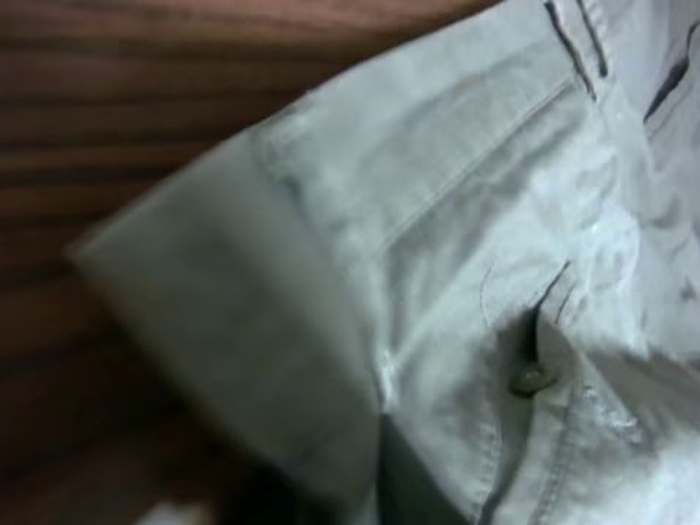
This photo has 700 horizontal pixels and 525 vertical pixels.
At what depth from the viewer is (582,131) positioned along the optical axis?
0.615 ft

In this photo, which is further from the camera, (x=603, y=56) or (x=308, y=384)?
(x=603, y=56)

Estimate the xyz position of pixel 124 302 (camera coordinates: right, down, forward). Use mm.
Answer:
(-37, 7, 77)

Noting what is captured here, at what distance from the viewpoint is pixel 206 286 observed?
8.1 centimetres

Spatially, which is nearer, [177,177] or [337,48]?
[177,177]

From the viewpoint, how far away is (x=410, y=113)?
0.123m

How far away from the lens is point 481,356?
139 millimetres

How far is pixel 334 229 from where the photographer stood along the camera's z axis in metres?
0.103

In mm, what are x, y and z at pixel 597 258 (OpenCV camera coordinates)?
(107, -2, 207)

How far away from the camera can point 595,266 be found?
20.6cm

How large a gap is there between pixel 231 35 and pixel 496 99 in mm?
93

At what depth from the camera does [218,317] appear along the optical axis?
0.269 feet

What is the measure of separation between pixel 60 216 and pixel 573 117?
0.179 metres

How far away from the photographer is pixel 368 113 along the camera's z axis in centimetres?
11.3

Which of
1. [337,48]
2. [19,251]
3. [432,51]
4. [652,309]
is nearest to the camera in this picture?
[19,251]

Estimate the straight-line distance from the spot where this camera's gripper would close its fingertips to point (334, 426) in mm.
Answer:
9

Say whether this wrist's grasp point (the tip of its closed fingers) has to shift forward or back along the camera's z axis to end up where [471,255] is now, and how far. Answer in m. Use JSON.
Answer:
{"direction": "forward", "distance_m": 0.038}

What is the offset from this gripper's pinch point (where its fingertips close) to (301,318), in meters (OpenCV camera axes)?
(-0.007, -0.024, -0.008)

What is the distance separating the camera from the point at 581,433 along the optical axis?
135 mm

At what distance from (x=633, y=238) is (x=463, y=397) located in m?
0.166

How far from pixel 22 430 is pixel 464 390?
0.101 metres

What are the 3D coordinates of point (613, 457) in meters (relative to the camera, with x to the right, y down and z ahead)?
(0.075, 0.056, 0.135)

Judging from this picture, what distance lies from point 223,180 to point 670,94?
33.8 centimetres

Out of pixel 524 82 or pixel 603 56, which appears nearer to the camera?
pixel 524 82

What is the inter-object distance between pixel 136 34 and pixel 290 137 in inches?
1.29

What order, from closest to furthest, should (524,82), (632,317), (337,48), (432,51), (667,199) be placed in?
1. (337,48)
2. (432,51)
3. (524,82)
4. (632,317)
5. (667,199)

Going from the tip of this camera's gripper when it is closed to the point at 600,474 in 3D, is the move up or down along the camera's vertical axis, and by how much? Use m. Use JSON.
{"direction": "down", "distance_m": 0.024}
